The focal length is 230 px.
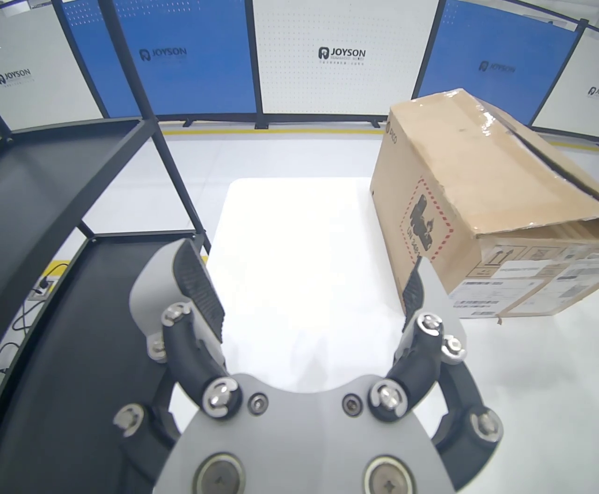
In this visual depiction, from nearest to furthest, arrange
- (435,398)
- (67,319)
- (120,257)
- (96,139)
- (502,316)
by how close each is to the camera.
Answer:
1. (435,398)
2. (502,316)
3. (96,139)
4. (67,319)
5. (120,257)

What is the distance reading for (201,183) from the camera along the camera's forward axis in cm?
157.5

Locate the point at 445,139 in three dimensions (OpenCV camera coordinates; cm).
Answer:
(17.5, -13.5, 27.3)

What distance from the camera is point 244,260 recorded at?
0.356 metres

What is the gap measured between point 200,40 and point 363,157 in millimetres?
1646

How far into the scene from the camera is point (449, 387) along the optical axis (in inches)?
3.02

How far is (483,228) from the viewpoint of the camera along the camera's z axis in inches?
7.07

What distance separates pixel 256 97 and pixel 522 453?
256.0 cm

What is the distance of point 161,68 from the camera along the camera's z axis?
181.9 centimetres

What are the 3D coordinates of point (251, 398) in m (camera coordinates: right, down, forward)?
(-0.015, 0.043, 0.062)

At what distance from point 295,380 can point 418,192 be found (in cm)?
26.3

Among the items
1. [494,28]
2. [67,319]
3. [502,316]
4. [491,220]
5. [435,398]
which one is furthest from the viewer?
[494,28]

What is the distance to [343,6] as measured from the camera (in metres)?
1.599

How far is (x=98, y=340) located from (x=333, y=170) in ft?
5.450

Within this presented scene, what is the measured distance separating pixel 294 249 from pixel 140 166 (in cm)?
193.6

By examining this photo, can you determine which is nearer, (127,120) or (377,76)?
(127,120)

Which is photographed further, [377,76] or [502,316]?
[377,76]

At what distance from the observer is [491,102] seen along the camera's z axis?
84.22 inches

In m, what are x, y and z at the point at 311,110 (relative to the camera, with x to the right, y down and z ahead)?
(0.058, -1.355, 2.189)

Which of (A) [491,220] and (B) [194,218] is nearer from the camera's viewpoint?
(A) [491,220]

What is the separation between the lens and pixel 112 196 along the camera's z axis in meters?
1.435

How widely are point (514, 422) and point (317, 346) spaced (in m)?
0.234

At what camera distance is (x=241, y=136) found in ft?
6.854
